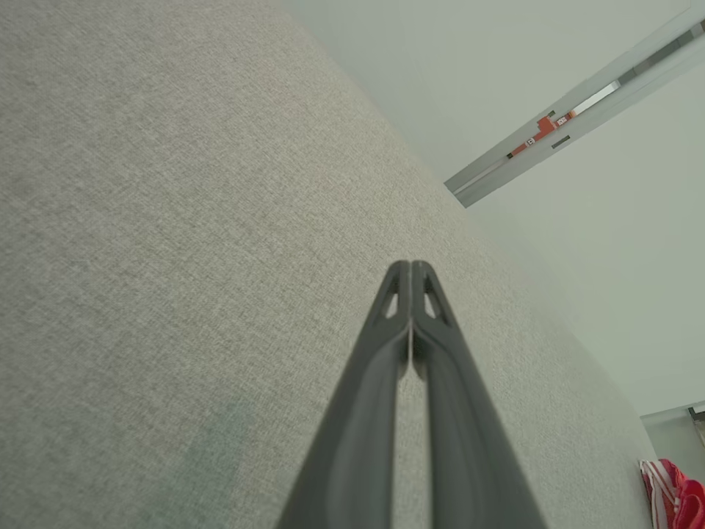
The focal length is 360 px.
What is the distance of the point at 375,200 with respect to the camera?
291 millimetres

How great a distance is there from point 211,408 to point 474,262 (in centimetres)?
28.8

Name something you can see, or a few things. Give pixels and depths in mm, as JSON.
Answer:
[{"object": "garment", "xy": [677, 502], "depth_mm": 371}]

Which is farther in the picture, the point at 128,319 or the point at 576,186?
the point at 576,186

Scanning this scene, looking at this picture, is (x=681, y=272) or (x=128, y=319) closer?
(x=128, y=319)

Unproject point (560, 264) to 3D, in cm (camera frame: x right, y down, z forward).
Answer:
(48.6, -0.1, 77.5)

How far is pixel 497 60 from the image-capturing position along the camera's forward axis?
57.9 cm

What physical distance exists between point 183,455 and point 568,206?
77.7 centimetres

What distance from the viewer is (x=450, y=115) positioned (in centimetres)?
66.1

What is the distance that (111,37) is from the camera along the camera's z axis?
20.1 cm

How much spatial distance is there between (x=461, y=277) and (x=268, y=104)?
0.218 m

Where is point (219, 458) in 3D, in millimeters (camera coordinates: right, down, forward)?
(-52, 77, 149)

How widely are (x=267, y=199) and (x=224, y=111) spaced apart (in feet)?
0.214

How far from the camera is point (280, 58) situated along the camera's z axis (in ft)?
0.990

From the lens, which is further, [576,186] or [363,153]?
[576,186]

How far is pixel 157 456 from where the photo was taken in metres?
0.138

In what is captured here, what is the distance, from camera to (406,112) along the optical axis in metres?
0.683

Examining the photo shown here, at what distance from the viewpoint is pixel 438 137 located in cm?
69.2
